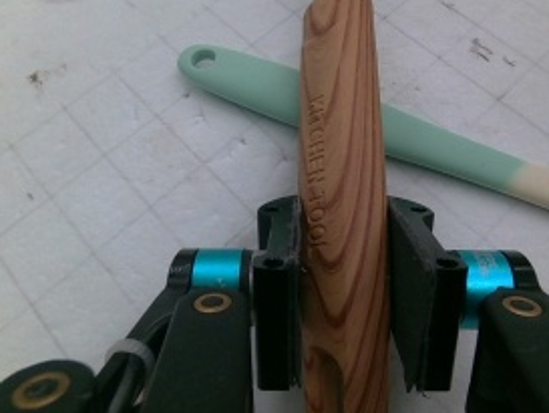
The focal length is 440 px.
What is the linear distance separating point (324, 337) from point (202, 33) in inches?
4.48

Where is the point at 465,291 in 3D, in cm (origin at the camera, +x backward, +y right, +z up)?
(-6.9, 3.1, -1.4)

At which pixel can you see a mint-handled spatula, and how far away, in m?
(477, 162), 0.117 m

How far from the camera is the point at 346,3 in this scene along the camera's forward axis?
0.107 meters

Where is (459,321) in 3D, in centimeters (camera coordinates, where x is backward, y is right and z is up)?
(-7.1, 3.1, -1.9)

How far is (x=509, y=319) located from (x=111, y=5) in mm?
161

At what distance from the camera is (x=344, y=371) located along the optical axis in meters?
0.079

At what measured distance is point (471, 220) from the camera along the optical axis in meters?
0.116

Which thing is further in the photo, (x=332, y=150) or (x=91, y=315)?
(x=91, y=315)

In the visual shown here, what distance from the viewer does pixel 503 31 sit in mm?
140

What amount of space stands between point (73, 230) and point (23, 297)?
0.021 metres

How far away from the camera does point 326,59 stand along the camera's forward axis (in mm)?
101

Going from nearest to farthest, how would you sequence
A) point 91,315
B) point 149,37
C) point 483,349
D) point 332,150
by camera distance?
1. point 483,349
2. point 332,150
3. point 91,315
4. point 149,37

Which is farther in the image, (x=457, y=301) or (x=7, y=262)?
(x=7, y=262)

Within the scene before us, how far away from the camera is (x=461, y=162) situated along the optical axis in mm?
117

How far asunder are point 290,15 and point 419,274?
0.364 feet

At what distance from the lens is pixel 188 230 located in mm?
122

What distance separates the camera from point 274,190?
0.125m
